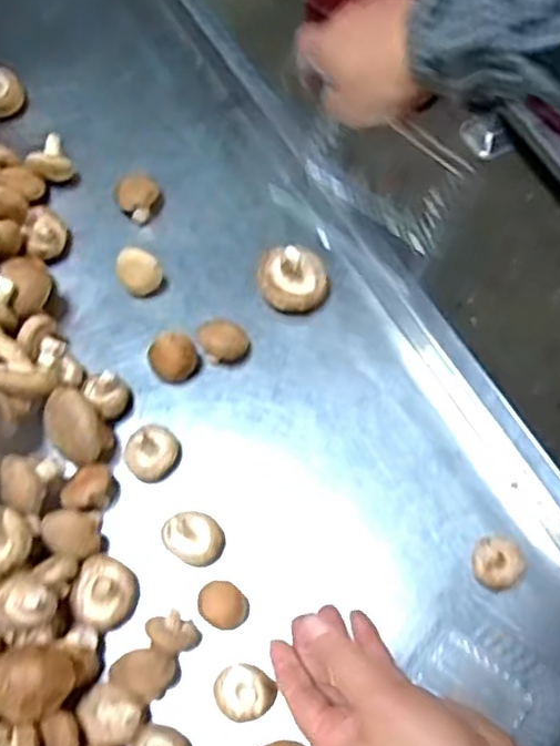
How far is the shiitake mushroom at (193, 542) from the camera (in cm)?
57.0
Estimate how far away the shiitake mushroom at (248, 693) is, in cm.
53.3
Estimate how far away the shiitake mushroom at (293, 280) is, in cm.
65.2
